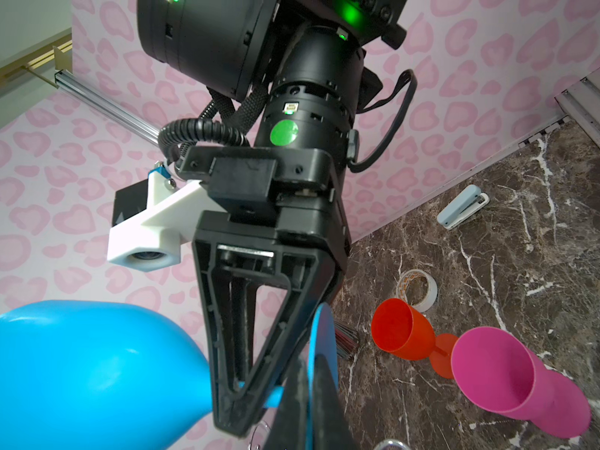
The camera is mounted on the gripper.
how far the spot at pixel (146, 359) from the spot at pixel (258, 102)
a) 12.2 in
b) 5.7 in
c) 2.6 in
b)
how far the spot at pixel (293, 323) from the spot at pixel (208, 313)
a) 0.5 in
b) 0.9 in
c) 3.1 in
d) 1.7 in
d)
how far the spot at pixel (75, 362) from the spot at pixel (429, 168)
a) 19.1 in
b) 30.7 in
b)
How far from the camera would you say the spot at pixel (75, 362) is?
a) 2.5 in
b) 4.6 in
b)
